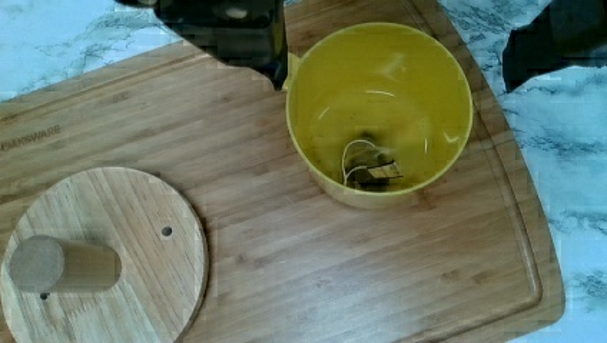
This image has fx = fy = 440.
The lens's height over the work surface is 33.8cm.
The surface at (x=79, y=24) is 0.0cm above the work surface.
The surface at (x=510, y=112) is 0.0cm above the work surface.
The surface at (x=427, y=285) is 1.8cm above the work surface.
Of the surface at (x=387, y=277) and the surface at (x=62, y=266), the surface at (x=387, y=277) is lower.
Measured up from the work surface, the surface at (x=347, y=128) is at 2.9cm.
